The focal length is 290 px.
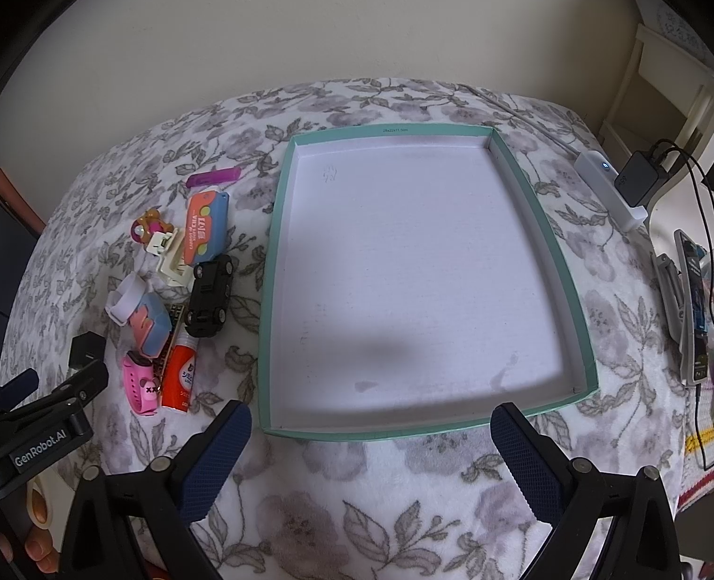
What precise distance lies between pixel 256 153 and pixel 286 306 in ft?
0.749

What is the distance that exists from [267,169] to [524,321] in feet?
1.005

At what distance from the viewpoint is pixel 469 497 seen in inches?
5.72

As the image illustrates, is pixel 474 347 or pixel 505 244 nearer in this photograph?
pixel 474 347

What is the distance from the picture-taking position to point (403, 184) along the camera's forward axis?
0.268 metres

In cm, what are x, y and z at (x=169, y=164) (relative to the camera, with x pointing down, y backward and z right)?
(-20.9, -36.2, -29.9)

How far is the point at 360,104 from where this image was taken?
359 mm

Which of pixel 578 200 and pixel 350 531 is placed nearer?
pixel 350 531

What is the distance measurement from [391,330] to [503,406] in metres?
0.118

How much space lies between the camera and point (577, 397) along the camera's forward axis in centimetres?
14.2

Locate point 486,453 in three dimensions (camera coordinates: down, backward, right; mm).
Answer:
(109, -158, 88)

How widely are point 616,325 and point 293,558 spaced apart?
0.332m

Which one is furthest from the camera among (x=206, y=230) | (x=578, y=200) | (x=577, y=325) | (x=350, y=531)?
(x=578, y=200)

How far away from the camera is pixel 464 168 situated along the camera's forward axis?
10.82 inches

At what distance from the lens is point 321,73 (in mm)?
407

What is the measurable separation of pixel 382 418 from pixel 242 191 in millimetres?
271

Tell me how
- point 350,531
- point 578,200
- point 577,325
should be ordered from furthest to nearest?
point 578,200, point 577,325, point 350,531

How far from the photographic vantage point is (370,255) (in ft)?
0.767

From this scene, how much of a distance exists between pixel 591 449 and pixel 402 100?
0.467 m

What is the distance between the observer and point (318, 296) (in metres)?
0.222

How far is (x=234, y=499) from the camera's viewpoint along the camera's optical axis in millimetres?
158

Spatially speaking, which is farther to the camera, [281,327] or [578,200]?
[578,200]

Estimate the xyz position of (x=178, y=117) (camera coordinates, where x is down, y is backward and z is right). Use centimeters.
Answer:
(-39.0, -46.3, -39.0)
